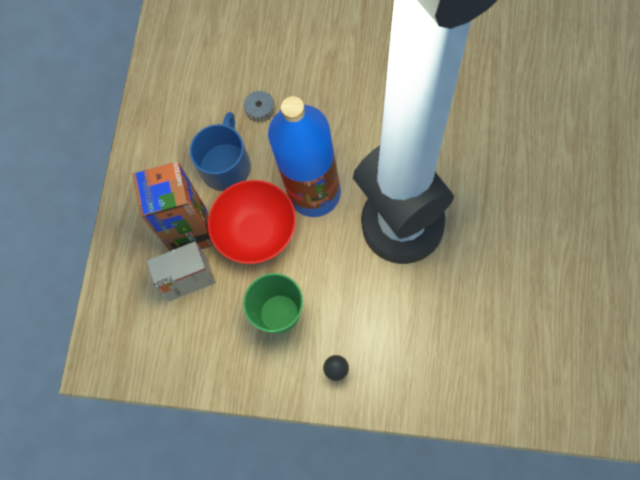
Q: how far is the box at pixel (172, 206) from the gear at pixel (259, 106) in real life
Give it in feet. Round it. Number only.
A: 1
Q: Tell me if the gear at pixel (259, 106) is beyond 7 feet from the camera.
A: Nope.
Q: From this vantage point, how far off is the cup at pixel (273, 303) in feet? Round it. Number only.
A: 5
